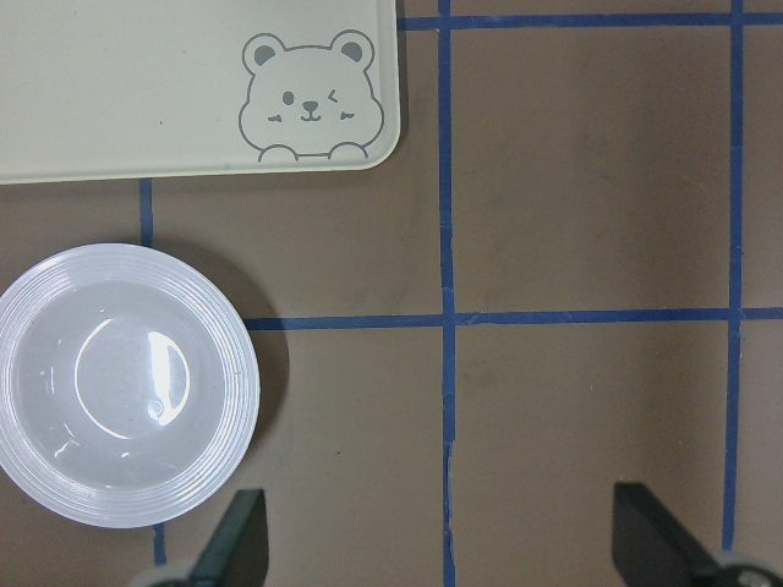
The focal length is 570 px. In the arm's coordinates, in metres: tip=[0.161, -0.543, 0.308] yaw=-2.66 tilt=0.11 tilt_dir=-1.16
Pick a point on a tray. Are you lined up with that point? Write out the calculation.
Tray: at (144, 88)
Going straight down, the gripper lands at: (407, 363)
Gap right in the picture ≈ -0.206 m
Gap up in the picture ≈ 0.227 m
Picture right, in the arm's axes = (cos(yaw), sin(yaw)) = (cos(-2.66), sin(-2.66)) = (-0.886, -0.463)
Picture up, in the arm's axes = (-sin(yaw), cos(yaw)) = (0.463, -0.886)
Move = gap right × picture right + gap up × picture up = -0.206 × (-0.886, -0.463) + 0.227 × (0.463, -0.886) = (0.288, -0.106) m
New position = tip + move = (0.161, -0.543) + (0.288, -0.106) = (0.449, -0.649) m
Distance to move = √(0.288² + (-0.106)²) = 0.307 m
Lined up (within 0.02 m)? 0.307 ≥ 0.02, so no
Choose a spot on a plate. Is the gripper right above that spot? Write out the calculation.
Plate: at (131, 396)
Going straight down, the gripper lands at: (407, 363)
Gap right in the picture ≈ -0.229 m
Gap up in the picture ≈ -0.022 m
Picture right, in the arm's axes = (cos(yaw), sin(yaw)) = (cos(-2.66), sin(-2.66)) = (-0.886, -0.463)
Picture up, in the arm's axes = (-sin(yaw), cos(yaw)) = (0.463, -0.886)
Move = gap right × picture right + gap up × picture up = -0.229 × (-0.886, -0.463) + (-0.022) × (0.463, -0.886) = (0.193, 0.126) m
New position = tip + move = (0.161, -0.543) + (0.193, 0.126) = (0.354, -0.417) m
Distance to move = √(0.193² + 0.126²) = 0.230 m
Lined up (within 0.02 m)? 0.230 ≥ 0.02, so no
